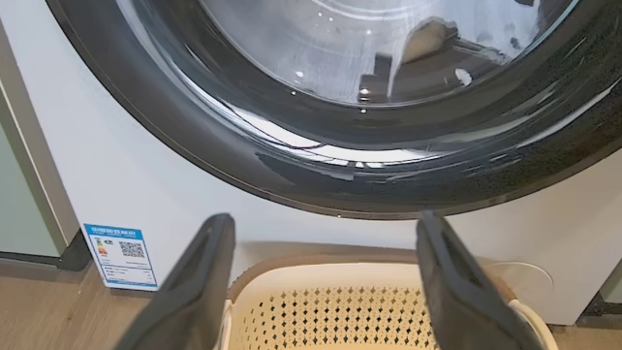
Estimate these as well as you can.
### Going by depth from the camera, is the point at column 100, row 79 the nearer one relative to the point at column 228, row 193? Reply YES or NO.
YES.

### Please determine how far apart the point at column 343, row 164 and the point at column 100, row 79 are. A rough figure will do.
Around 0.21 m.

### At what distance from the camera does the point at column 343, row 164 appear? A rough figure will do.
Around 0.42 m.

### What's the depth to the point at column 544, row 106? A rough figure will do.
Around 0.36 m.

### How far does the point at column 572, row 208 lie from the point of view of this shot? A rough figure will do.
Around 0.45 m.

